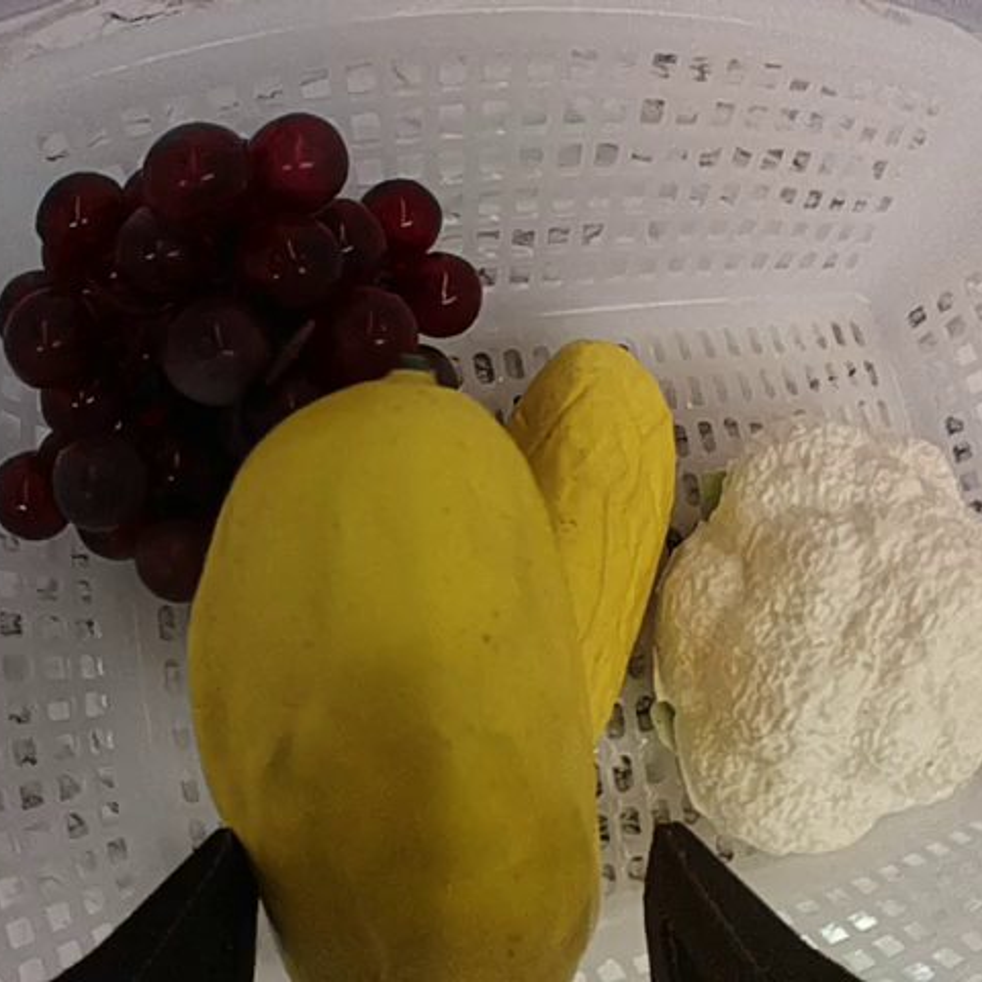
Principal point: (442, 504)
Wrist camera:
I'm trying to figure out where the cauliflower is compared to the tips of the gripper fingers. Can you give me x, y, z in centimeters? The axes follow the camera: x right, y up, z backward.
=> (8.5, 2.8, -3.8)
